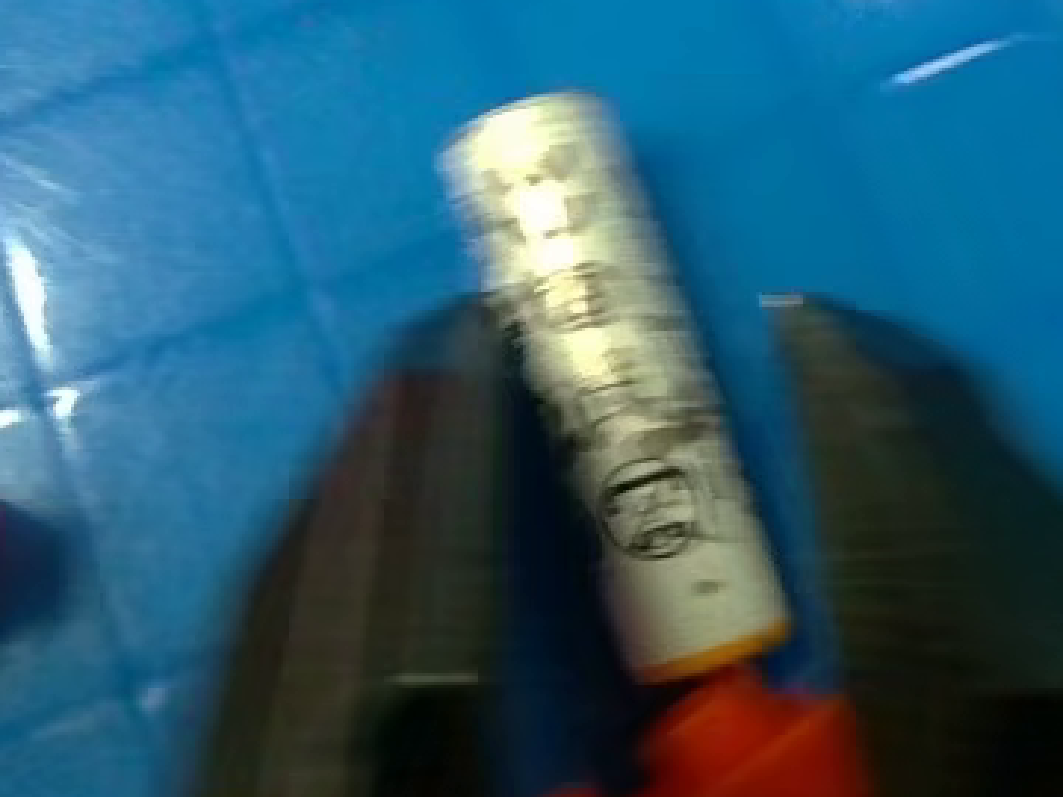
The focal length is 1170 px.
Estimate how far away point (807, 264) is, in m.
0.108
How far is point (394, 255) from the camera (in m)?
0.107
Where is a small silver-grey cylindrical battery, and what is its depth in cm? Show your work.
Pixel: (603, 379)
Edge pixels: (514, 102), (724, 666)
Apparent size = sqrt((724 - 514)**2 + (666 - 102)**2) = 602 px
True size ~ 5.1 cm
Depth = focal length * true size / apparent size = 1170 * 5.1 / 602 = 9.9 cm
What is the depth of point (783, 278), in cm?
10.8
